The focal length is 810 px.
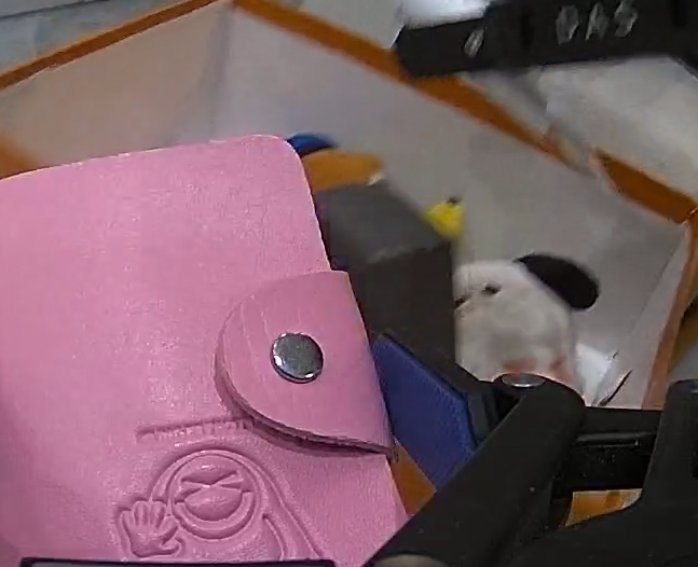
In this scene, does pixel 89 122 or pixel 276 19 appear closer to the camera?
pixel 89 122

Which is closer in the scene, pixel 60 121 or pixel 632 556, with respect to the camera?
pixel 632 556

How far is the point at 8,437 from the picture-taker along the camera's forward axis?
11.9cm

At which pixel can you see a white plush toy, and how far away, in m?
(510, 313), 0.352 m

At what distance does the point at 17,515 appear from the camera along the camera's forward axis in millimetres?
115

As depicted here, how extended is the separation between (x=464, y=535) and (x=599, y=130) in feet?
2.421

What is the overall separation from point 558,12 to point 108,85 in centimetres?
27.4

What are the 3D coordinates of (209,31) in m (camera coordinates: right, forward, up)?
(-0.077, 0.437, 0.143)

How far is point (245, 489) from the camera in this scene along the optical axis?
0.119 m

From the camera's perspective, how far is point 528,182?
0.413 metres

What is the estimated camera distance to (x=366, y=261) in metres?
0.274

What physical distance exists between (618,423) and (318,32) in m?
0.364

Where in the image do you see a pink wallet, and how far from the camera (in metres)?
(165, 356), 0.126 metres

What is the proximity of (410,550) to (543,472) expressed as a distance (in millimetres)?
22

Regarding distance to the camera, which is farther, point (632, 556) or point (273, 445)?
point (273, 445)

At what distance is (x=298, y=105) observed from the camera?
18.03 inches

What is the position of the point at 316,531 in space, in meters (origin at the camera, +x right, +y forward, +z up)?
(-0.004, 0.119, -0.038)

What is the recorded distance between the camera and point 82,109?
1.209 feet

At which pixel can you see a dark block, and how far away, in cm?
(392, 259), 27.5 cm

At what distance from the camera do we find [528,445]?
91 mm
